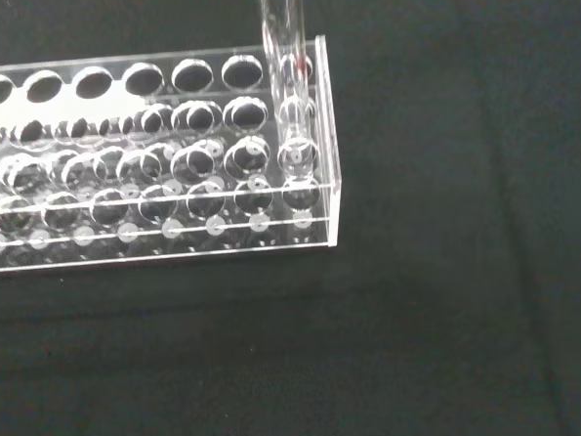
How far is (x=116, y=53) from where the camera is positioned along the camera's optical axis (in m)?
0.384

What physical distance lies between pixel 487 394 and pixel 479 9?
0.244 meters

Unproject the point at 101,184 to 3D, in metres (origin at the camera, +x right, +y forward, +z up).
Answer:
(-0.094, 0.298, 0.017)

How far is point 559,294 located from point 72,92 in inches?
10.41

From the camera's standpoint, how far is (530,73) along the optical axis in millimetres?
368

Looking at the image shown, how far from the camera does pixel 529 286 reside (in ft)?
1.017

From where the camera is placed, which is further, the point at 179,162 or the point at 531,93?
the point at 531,93

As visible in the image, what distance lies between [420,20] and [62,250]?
260 mm

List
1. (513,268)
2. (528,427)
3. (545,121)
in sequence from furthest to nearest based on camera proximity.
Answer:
(545,121) → (513,268) → (528,427)

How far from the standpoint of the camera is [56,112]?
0.982 ft

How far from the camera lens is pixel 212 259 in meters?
0.321

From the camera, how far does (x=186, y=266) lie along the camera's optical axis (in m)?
0.320

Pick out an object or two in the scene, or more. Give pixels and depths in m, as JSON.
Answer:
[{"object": "rack", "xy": [156, 165], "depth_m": 0.300}]

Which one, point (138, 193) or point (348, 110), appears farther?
point (348, 110)

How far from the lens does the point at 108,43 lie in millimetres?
387

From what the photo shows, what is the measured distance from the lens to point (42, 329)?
307 millimetres

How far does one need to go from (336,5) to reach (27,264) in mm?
249

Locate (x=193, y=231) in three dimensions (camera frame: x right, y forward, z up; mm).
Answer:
(-53, 325, -7)
